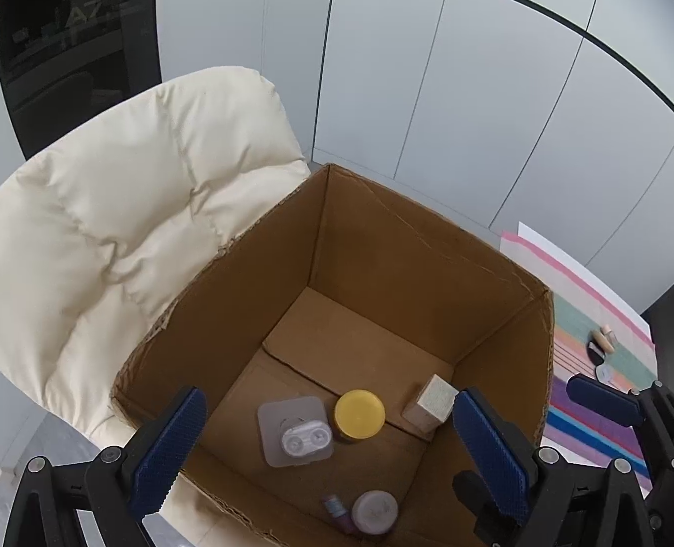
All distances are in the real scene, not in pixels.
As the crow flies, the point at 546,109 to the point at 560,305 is 74.2 cm.
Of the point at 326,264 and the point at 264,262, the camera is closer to the point at 264,262.
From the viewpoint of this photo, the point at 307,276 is 45.1 cm away.
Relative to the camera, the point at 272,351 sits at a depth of 38.8 cm.
